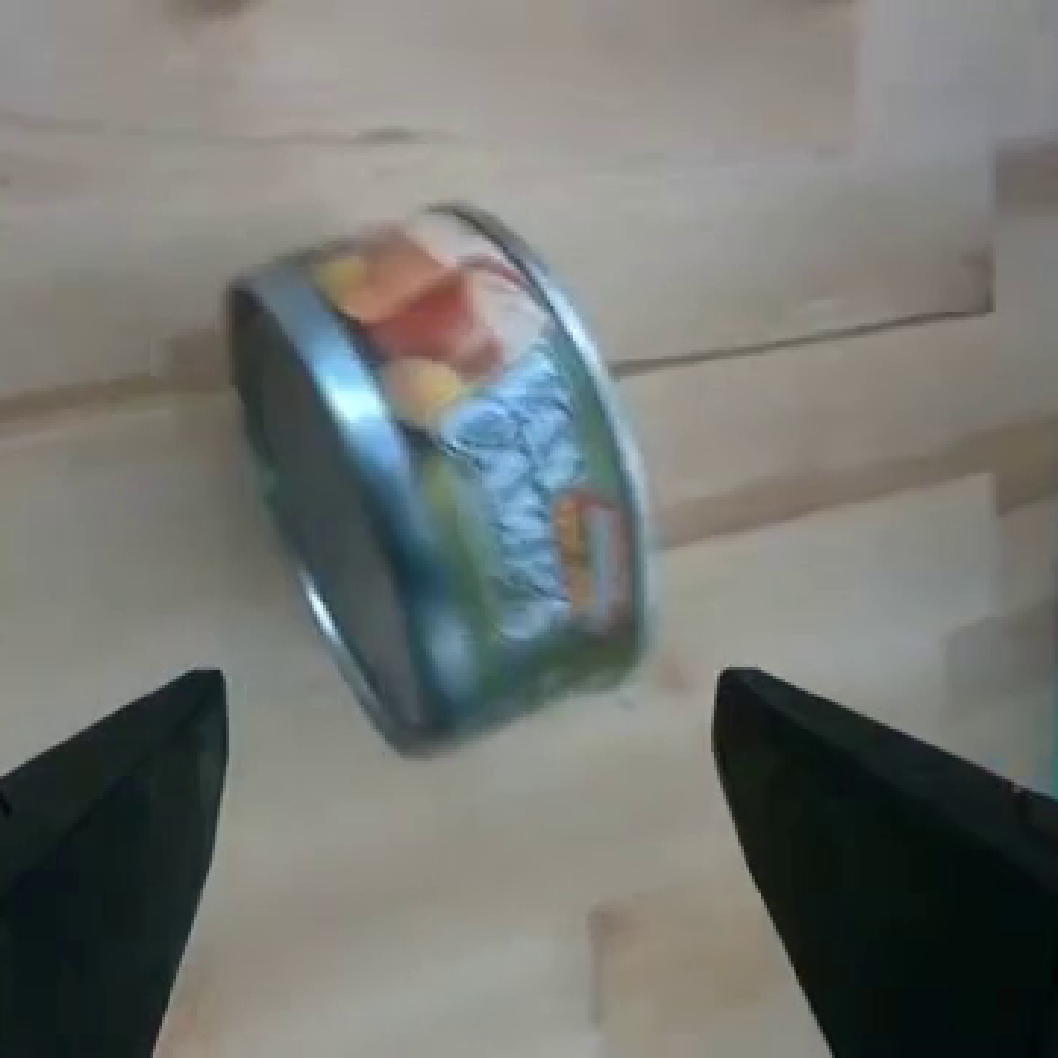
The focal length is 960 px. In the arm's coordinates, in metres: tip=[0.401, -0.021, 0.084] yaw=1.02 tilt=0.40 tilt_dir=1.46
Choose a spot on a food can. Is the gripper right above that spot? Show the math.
Food can: at (445, 474)
Spot straight below the gripper: (425, 662)
Offset right in the image ≈ 0.001 m
Offset up in the image ≈ 0.025 m
Image right, in the arm's axes = (cos(yaw), sin(yaw)) = (cos(1.02), sin(1.02)) = (0.523, 0.852)
Image up, in the arm's axes = (-sin(yaw), cos(yaw)) = (-0.852, 0.523)
Move = offset right * image right + offset up * image up = 0.001 * (0.523, 0.852) + 0.025 * (-0.852, 0.523) = (-0.021, 0.014) m
New position = tip + move = (0.401, -0.021) + (-0.021, 0.014) = (0.380, -0.007) m
Distance to move = sqrt((-0.021)^2 + 0.014^2) = 0.025 m
Lined up (within 0.02 m)? 0.025 >= 0.02, so no
